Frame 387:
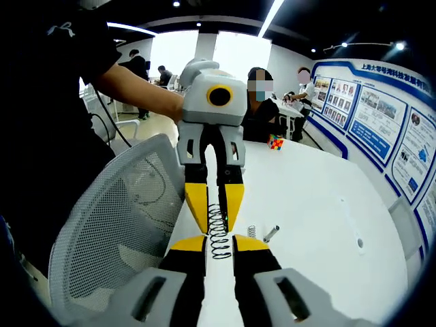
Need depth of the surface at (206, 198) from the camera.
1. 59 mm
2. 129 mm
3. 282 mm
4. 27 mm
2. 129 mm

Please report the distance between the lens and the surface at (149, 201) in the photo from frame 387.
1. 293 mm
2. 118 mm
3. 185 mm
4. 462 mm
1. 293 mm

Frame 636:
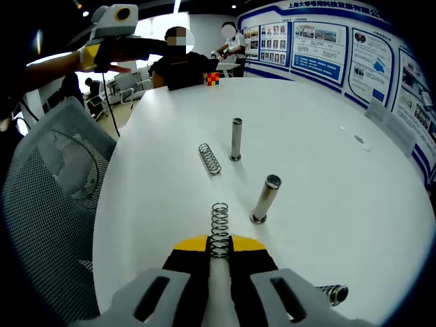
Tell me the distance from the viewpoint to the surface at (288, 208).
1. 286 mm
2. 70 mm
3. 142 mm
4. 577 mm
3. 142 mm

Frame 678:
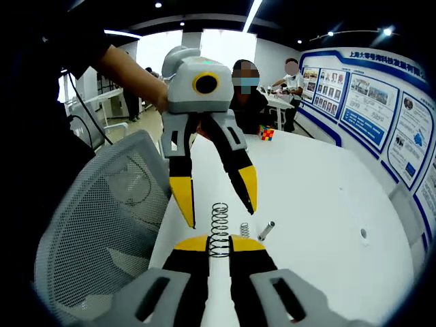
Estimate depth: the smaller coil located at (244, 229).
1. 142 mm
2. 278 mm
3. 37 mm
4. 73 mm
2. 278 mm

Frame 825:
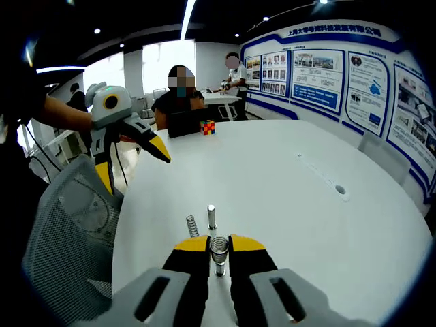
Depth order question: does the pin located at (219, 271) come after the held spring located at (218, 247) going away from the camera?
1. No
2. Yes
2. Yes

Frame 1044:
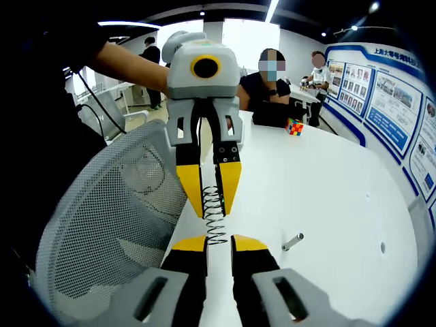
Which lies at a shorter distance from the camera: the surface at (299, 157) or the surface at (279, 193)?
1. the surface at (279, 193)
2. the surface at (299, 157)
1. the surface at (279, 193)

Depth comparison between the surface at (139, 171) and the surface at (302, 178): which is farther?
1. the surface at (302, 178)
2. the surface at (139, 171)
1. the surface at (302, 178)

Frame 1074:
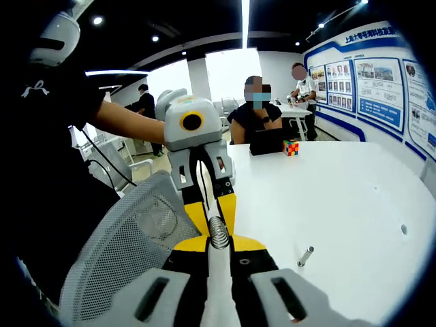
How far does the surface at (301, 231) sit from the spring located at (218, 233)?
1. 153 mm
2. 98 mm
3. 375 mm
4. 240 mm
4. 240 mm

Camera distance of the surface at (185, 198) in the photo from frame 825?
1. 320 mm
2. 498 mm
1. 320 mm

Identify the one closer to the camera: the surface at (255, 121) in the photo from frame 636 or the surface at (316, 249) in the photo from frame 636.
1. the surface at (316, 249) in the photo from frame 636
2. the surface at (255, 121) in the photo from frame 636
1. the surface at (316, 249) in the photo from frame 636

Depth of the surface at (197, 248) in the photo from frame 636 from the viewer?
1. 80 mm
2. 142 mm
1. 80 mm

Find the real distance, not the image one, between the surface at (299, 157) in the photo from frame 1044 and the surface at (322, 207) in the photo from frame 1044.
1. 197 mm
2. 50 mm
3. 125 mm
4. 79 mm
1. 197 mm

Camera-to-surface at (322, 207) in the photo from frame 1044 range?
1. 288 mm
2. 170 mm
1. 288 mm

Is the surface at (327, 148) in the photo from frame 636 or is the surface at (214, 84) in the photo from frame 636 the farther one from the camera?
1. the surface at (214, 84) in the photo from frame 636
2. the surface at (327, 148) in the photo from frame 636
1. the surface at (214, 84) in the photo from frame 636

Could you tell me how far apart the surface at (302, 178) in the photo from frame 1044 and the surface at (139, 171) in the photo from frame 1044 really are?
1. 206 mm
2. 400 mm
2. 400 mm

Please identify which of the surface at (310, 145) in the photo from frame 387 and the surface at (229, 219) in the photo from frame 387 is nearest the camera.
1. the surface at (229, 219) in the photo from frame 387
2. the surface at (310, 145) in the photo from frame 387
1. the surface at (229, 219) in the photo from frame 387

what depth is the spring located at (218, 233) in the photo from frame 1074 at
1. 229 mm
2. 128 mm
2. 128 mm

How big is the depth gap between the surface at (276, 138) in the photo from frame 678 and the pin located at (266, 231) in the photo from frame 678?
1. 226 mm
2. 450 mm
2. 450 mm

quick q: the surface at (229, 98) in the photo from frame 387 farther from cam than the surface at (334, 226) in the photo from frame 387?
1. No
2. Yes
1. No

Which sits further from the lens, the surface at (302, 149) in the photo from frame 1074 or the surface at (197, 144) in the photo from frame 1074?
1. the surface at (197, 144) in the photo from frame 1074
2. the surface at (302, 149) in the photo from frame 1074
2. the surface at (302, 149) in the photo from frame 1074

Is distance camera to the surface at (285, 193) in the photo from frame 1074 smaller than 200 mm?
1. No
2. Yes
1. No

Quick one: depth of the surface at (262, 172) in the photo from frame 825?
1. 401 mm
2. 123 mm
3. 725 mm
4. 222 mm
1. 401 mm

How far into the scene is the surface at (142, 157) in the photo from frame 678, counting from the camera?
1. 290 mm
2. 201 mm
1. 290 mm

